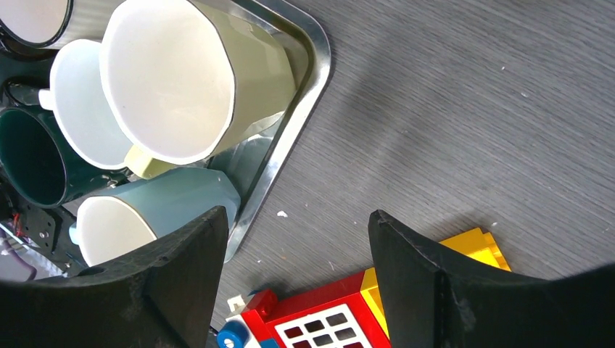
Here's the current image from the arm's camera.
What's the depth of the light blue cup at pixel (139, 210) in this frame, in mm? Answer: 195mm
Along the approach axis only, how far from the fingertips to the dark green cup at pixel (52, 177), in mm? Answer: 111mm
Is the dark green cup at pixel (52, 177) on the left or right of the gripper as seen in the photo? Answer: Left
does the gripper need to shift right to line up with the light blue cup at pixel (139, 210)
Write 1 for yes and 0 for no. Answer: 0
